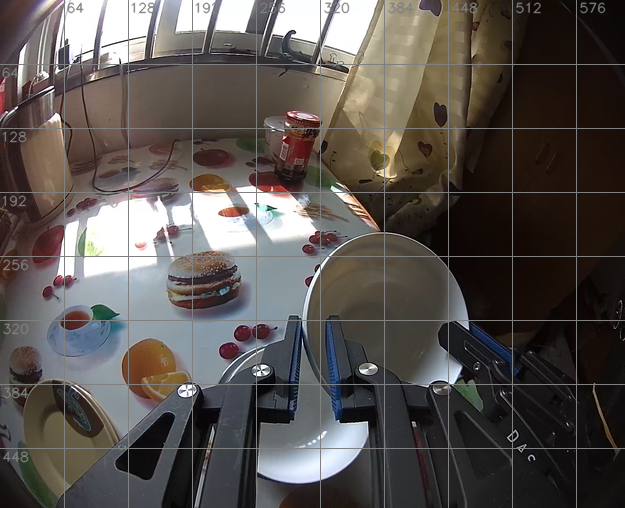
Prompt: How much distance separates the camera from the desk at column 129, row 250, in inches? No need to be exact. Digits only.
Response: 10

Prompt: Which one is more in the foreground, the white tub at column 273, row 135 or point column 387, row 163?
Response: white tub at column 273, row 135

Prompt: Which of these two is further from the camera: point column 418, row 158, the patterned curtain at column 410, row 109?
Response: point column 418, row 158

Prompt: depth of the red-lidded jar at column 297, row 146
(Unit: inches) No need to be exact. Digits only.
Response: 15

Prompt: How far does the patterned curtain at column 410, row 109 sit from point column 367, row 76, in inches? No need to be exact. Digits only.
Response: 5

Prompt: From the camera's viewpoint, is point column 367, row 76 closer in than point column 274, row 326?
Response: no

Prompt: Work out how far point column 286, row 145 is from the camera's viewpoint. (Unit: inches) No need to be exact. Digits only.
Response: 16

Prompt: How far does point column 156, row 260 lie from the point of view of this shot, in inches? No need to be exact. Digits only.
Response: 10

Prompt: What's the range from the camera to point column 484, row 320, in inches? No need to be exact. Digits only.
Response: 32

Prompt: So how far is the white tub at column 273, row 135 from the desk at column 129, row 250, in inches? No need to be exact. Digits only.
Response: 14

